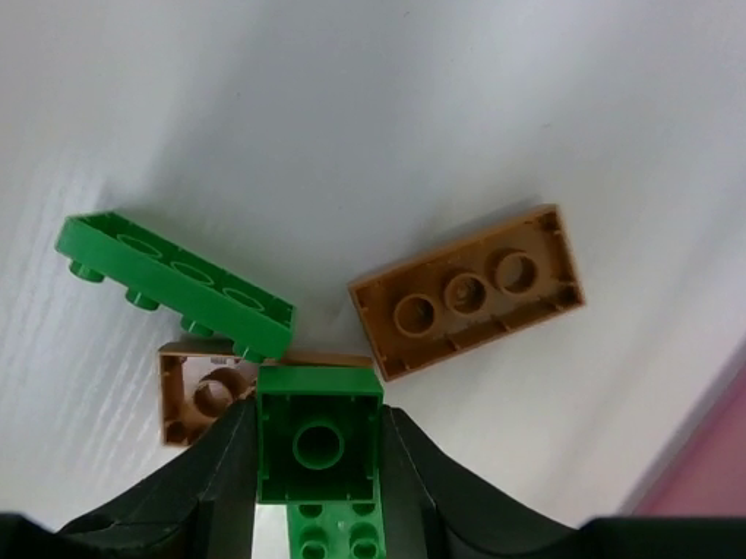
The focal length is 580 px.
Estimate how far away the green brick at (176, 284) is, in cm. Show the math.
Physical size ≈ 6.3 cm
Edges: (64, 228), (290, 341)
Size in the image = √((290 - 64)² + (341 - 228)²) = 253 px
Distance from the camera = focal length × physical size / size in the image = 580 × 6.3 / 253 = 14.4 cm
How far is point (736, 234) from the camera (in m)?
0.18
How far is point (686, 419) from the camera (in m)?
0.19
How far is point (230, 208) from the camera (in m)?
0.17
